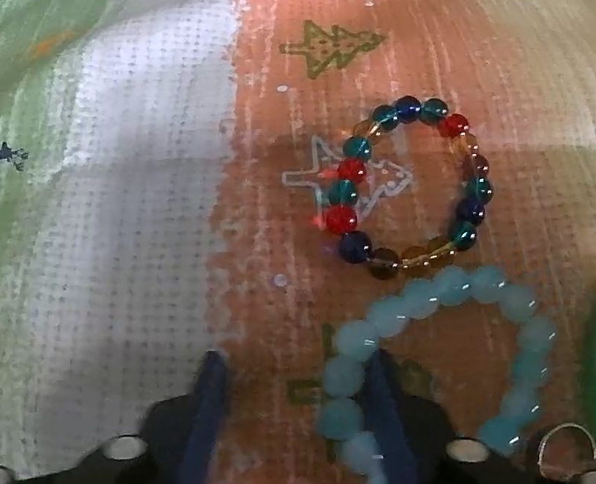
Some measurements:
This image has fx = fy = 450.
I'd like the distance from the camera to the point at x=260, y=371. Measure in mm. Around 116 millimeters.
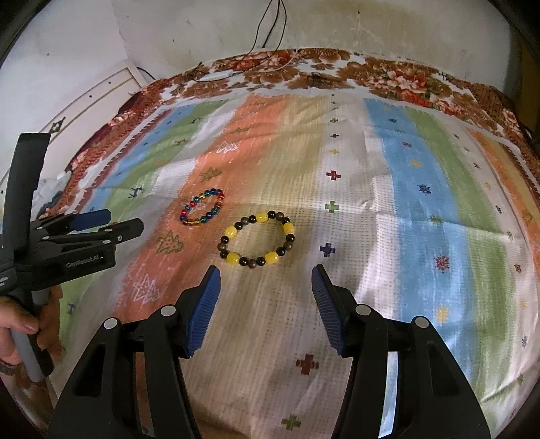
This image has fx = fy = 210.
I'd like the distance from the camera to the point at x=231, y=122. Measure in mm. Around 422 millimeters.
